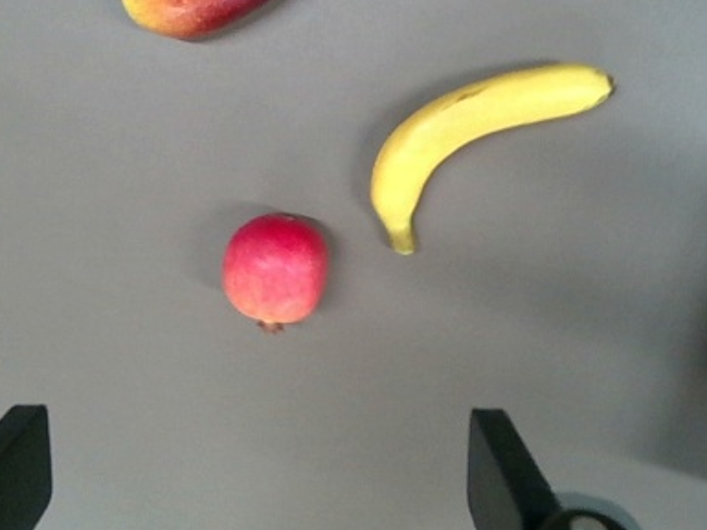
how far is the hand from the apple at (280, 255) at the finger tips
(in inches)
13.0 in from the fingertips.
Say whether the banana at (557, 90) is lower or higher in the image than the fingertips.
In the image, the banana at (557, 90) appears higher than the fingertips.
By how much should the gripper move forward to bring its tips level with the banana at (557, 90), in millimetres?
321 mm ahead.
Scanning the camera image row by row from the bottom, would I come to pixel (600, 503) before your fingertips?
Yes.
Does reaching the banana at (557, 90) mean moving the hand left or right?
Right.
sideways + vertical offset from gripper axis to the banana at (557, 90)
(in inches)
It's 7.1 in right and 3.6 in up.
